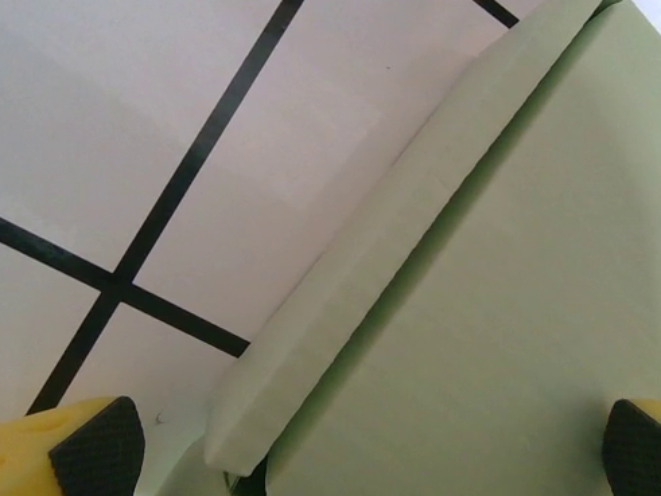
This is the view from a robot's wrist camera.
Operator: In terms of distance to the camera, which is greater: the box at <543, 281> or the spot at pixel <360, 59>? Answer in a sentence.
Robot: I think the spot at pixel <360, 59>.
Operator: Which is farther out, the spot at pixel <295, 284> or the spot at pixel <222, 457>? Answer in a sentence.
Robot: The spot at pixel <295, 284> is deeper.
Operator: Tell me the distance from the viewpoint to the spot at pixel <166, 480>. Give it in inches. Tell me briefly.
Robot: 4.2 inches, roughly.
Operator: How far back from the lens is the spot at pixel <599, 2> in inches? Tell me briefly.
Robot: Somewhere near 3.6 inches.
